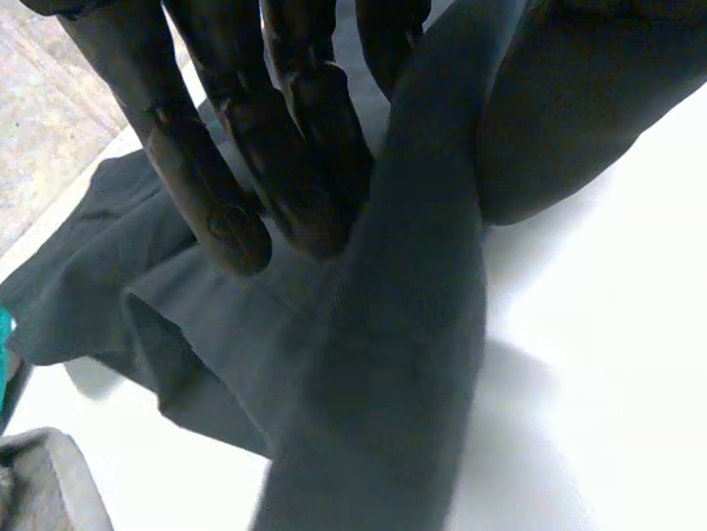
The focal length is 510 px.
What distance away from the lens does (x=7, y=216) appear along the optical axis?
63.9cm

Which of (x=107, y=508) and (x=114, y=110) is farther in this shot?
(x=114, y=110)

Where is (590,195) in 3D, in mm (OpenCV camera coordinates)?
(118, -35, 251)

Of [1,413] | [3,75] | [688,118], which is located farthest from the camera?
[3,75]

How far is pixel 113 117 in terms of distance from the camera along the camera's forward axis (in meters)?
0.689

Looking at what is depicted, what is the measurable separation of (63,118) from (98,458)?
51.4 centimetres

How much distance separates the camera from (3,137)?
0.618 meters

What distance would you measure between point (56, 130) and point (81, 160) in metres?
0.045

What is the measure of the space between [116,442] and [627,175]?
0.312 metres

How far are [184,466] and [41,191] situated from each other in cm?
53.4

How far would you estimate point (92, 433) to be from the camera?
0.310 meters

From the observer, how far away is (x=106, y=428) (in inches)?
12.11

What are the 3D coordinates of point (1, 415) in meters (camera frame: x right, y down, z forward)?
(-0.248, 0.106, 0.367)

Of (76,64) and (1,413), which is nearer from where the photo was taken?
(1,413)

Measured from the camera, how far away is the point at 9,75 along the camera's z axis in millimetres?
608

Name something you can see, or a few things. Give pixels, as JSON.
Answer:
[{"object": "cloth", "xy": [383, 382]}]

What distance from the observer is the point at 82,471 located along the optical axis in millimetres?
290

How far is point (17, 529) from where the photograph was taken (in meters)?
0.276
